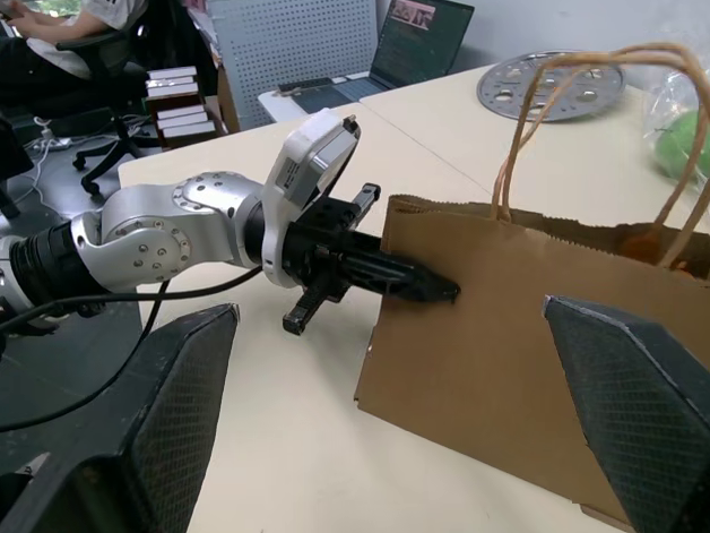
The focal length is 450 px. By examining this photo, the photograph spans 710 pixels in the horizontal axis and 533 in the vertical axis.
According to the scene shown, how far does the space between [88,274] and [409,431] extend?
0.774 feet

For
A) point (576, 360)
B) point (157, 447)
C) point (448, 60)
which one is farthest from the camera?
point (448, 60)

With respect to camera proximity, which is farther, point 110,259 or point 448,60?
point 448,60

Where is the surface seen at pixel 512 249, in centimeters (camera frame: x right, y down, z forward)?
(8.2, -0.9, 23.3)

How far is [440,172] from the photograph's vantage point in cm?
54.9

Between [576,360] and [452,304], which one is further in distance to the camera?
[452,304]

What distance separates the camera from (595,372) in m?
0.085

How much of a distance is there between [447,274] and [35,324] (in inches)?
10.47

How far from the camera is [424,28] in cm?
98.7

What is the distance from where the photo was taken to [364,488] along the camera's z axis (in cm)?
27.7

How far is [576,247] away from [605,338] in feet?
0.498

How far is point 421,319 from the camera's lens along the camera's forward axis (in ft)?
0.894

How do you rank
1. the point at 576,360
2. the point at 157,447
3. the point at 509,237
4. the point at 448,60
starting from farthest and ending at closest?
the point at 448,60 > the point at 509,237 > the point at 576,360 > the point at 157,447

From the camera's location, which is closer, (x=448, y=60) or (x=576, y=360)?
(x=576, y=360)

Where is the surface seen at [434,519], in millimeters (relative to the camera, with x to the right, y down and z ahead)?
(47, 149, 260)

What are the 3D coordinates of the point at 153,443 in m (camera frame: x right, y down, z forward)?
(-0.028, 0.025, 0.062)

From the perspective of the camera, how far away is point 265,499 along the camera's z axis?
0.277m

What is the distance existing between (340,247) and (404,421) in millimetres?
129

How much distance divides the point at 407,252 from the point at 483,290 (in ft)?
0.157

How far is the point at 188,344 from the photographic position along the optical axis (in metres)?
0.075

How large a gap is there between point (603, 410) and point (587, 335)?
1.4 centimetres

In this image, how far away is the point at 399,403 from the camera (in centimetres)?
30.0

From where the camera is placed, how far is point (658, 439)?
0.067 meters
